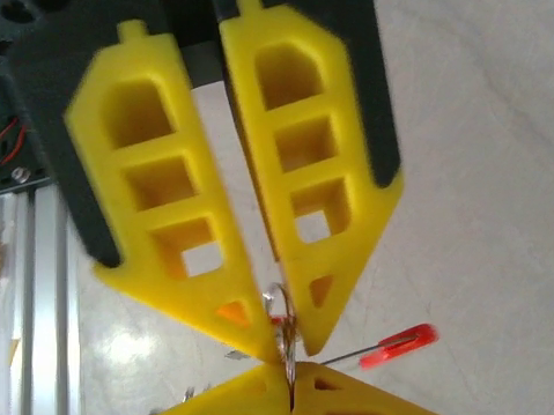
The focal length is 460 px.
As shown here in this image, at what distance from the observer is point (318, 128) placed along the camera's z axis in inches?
3.04

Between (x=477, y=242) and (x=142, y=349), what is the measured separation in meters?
0.25

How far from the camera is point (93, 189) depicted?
7.2cm

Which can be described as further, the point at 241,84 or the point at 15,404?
the point at 15,404

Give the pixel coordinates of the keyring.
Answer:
[281,312]

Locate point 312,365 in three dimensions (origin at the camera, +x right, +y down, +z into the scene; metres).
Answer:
(0.007, 0.031, 0.087)

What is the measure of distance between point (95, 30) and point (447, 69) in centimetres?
34.6

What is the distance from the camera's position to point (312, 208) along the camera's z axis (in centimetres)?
8.7

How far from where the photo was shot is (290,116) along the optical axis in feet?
0.24

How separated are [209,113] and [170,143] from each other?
330 mm

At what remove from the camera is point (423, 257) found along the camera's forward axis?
0.31 metres

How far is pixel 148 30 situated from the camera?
71 millimetres

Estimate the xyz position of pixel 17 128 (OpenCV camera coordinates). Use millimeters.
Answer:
(-234, -71, 414)

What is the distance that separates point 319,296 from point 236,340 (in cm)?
1.7

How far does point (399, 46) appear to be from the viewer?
380 millimetres

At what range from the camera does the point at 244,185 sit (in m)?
0.36

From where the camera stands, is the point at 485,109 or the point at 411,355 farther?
the point at 485,109

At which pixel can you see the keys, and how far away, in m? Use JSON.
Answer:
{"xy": [287, 336], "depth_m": 0.082}

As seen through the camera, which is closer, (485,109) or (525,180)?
(525,180)
